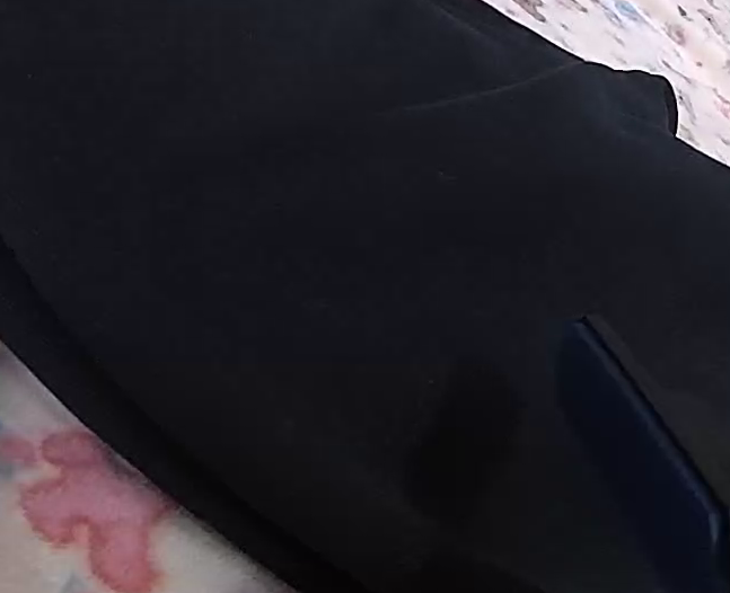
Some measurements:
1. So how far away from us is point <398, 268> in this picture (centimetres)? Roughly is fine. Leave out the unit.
14
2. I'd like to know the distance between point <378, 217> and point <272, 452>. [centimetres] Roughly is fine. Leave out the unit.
6
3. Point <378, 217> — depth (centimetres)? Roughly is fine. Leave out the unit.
15
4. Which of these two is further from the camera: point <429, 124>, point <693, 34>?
point <693, 34>
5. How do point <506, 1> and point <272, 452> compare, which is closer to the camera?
point <272, 452>
